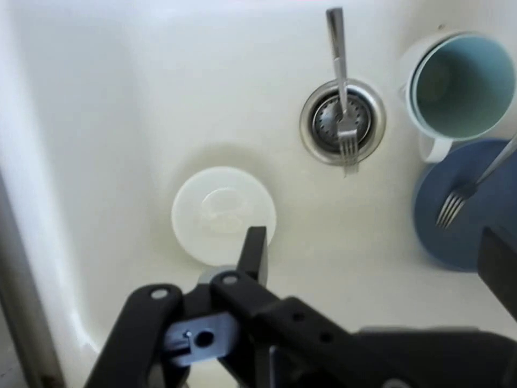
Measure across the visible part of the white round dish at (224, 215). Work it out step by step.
Real span: about 13.7 cm
Edges: (178, 240), (266, 188)
Apparent span = sqrt((266 - 178)^2 + (240 - 188)^2) = 102 px
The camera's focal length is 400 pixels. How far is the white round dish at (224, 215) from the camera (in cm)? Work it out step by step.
Distance = focal length * real span / apparent span = 400 * 13.7 / 102 = 53.7 cm
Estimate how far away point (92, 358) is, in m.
0.43
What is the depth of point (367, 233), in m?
0.57
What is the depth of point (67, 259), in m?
0.40
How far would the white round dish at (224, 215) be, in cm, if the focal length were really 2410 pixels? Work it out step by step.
Distance = focal length * real span / apparent span = 2410 * 13.7 / 102 = 323.7 cm
